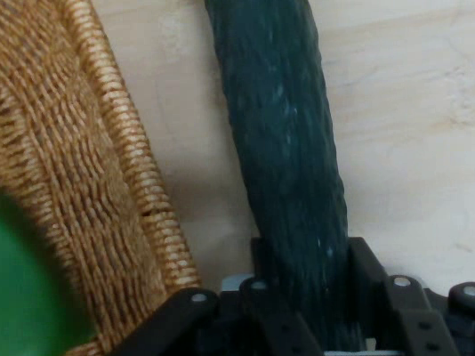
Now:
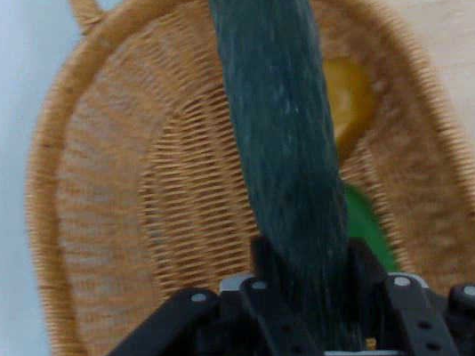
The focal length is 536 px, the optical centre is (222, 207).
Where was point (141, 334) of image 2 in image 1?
on the gripper
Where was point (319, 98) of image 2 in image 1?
moved
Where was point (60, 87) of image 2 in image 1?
out of view
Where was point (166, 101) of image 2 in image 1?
out of view
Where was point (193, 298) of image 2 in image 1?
on the gripper
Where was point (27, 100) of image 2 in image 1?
out of view
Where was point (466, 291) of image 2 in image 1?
on the gripper
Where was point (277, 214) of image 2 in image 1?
moved
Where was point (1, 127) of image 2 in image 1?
out of view
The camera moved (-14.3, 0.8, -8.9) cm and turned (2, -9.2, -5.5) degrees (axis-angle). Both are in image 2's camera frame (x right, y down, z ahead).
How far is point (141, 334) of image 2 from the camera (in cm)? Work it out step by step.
Match in image 1: it moves with the camera, so can't triangulate
Depth ≈ 12.9 cm
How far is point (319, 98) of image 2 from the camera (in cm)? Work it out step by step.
Match in image 1: it moved, so can't triangulate
Depth ≈ 17.5 cm
